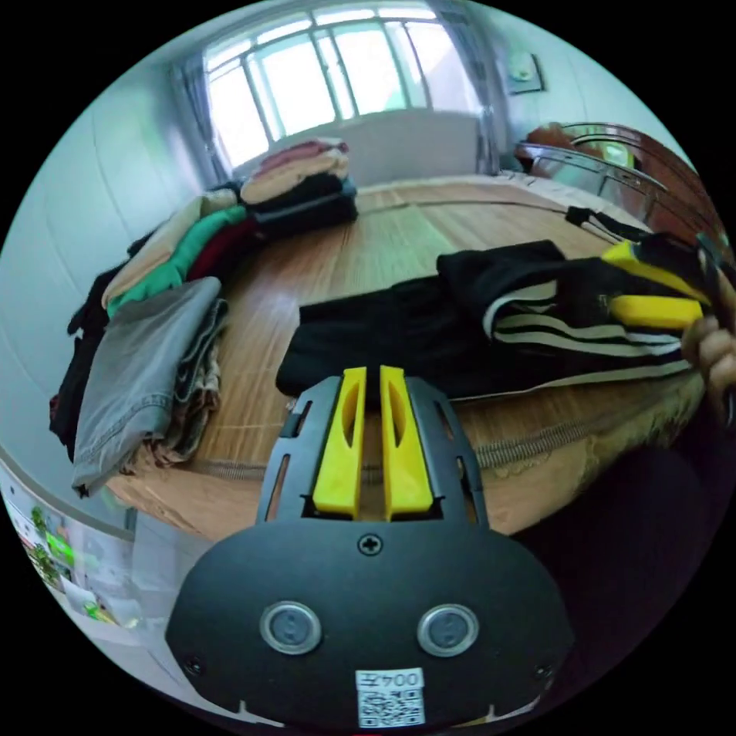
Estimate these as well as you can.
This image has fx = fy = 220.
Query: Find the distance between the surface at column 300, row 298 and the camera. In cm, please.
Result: 31.9 centimetres
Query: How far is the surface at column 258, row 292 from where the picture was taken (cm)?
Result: 38.2 centimetres
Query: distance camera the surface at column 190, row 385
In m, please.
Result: 0.188 metres
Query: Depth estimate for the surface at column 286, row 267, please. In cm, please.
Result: 43.5 centimetres
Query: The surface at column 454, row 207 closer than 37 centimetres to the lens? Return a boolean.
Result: False
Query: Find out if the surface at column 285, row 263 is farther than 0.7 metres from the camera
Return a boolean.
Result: False
